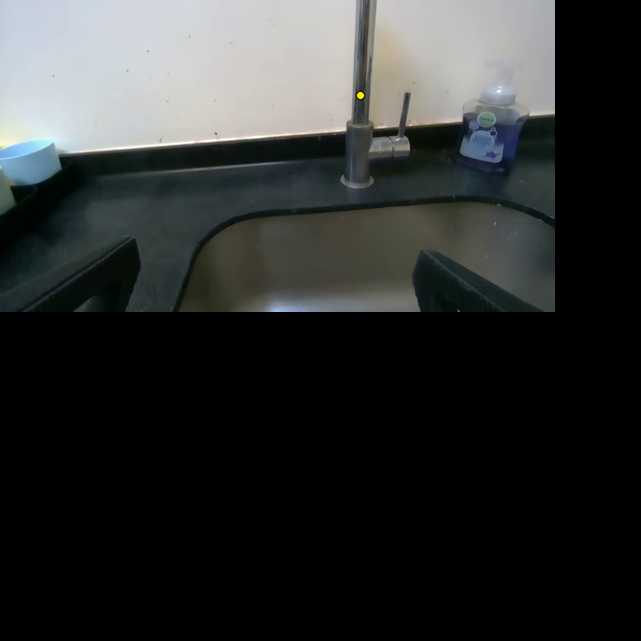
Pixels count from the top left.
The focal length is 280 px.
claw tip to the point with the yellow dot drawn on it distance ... 12.5 inches
